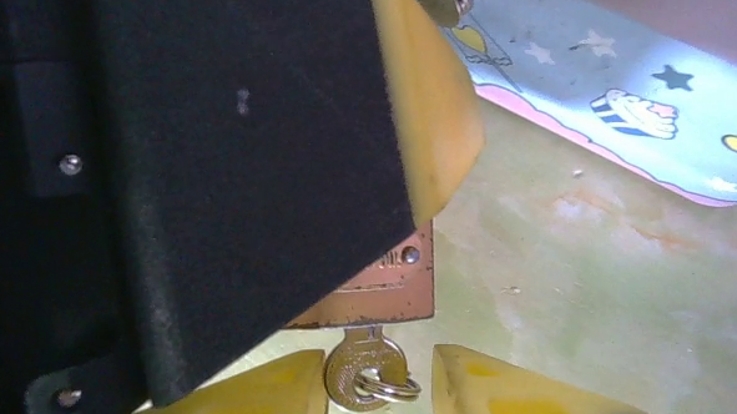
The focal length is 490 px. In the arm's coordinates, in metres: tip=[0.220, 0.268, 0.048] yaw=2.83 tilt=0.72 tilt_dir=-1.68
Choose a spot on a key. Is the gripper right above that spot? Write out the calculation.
Key: pixel (363, 369)
Going straight down, the gripper lands at: (380, 370)
Error right in the image ≈ -0.003 m
Error up in the image ≈ 0.001 m
Image right, in the arm's axes = (cos(yaw), sin(yaw)) = (cos(2.83), sin(2.83)) = (-0.952, 0.307)
Image up, in the arm's axes = (-sin(yaw), cos(yaw)) = (-0.307, -0.952)
Move = error right × image right + error up × image up = -0.003 × (-0.952, 0.307) + 0.001 × (-0.307, -0.952) = (0.003, -0.002) m
New position = tip + move = (0.220, 0.268) + (0.003, -0.002) = (0.223, 0.266) m
Distance to move = √(0.003² + (-0.002)²) = 0.004 m
Lined up (within 0.02 m)? 0.004 < 0.02, so yes
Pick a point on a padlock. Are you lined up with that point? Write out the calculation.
Padlock: pixel (387, 279)
Going straight down, the gripper lands at: (380, 370)
Error right in the image ≈ 0.004 m
Error up in the image ≈ 0.017 m
Image right, in the arm's axes = (cos(yaw), sin(yaw)) = (cos(2.83), sin(2.83)) = (-0.952, 0.307)
Image up, in the arm's axes = (-sin(yaw), cos(yaw)) = (-0.307, -0.952)
Move = error right × image right + error up × image up = 0.004 × (-0.952, 0.307) + 0.017 × (-0.307, -0.952) = (-0.009, -0.015) m
New position = tip + move = (0.220, 0.268) + (-0.009, -0.015) = (0.211, 0.253) m
Distance to move = √((-0.009)² + (-0.015)²) = 0.017 m
Lined up (within 0.02 m)? 0.017 < 0.02, so yes
